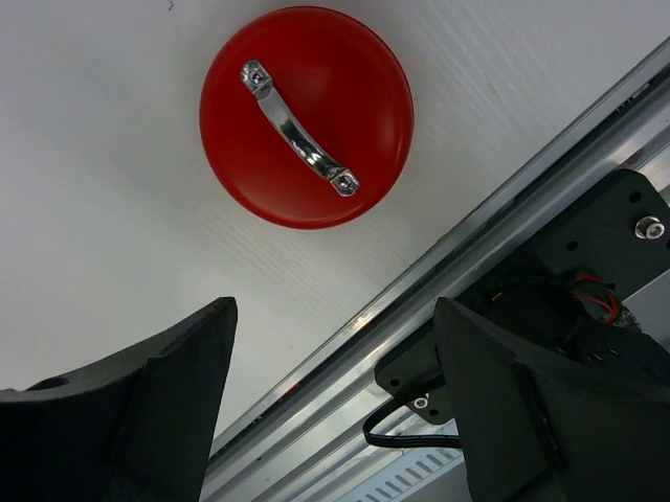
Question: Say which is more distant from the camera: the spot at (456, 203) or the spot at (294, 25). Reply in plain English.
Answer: The spot at (456, 203), I'd say.

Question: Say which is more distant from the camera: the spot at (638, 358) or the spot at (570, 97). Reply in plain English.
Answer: The spot at (570, 97), I'd say.

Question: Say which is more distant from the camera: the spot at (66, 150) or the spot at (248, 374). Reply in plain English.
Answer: The spot at (248, 374), I'd say.

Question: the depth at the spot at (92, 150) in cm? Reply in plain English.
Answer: It's 22.5cm away.

